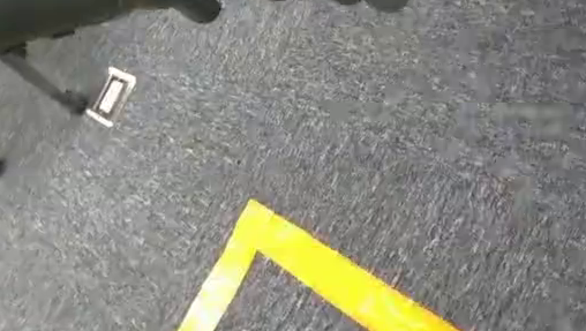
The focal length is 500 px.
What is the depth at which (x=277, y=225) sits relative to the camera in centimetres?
55.4

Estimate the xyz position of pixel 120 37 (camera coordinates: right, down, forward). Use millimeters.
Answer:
(-283, -210, 798)

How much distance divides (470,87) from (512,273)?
0.587 feet

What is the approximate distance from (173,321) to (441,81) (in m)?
0.411

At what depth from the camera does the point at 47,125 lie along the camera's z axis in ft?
2.761

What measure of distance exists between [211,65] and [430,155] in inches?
13.25

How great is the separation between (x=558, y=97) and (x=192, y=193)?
1.398ft

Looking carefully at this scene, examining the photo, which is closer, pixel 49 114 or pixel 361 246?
pixel 361 246

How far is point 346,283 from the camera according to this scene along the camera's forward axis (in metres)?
0.495

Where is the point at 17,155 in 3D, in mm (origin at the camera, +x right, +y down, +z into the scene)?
(-486, -19, 866)

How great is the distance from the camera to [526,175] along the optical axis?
434mm

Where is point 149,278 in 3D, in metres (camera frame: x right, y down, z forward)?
(-0.183, 0.143, 0.634)

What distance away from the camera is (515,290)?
0.418m

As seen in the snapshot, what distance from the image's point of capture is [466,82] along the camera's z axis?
48.3 centimetres

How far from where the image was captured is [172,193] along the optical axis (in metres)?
0.651

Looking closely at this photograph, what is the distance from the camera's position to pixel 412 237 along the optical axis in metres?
0.474

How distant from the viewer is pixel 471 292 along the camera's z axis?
0.434m

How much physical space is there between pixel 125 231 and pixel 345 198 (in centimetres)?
33.1

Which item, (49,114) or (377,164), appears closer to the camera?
(377,164)

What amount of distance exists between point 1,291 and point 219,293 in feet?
1.465

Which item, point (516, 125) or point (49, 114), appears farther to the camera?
point (49, 114)
